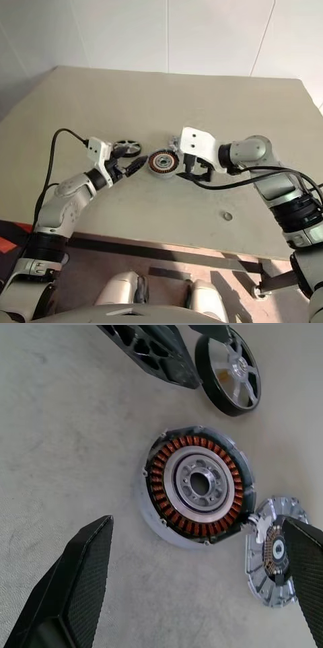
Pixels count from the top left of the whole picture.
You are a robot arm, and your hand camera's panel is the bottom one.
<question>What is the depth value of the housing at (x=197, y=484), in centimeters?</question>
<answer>19.4 centimeters</answer>
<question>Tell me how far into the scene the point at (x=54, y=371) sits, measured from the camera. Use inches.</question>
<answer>7.5 inches</answer>
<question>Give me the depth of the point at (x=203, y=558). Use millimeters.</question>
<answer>198 millimeters</answer>
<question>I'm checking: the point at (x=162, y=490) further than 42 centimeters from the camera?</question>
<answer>No</answer>
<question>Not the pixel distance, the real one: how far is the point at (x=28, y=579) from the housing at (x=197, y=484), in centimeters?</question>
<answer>12.4 centimeters</answer>
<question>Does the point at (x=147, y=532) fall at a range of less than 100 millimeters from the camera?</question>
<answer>No</answer>
